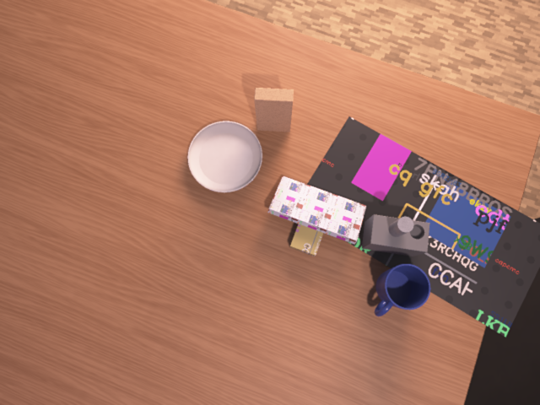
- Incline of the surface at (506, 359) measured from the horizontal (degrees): 90°
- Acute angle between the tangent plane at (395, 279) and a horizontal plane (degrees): 0°
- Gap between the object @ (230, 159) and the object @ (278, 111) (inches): 0.5 inches
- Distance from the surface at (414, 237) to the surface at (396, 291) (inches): 4.2 inches
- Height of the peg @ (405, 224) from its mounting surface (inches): 2.1 inches
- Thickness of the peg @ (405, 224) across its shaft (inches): 1.0 inches
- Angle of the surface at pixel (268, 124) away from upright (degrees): 0°
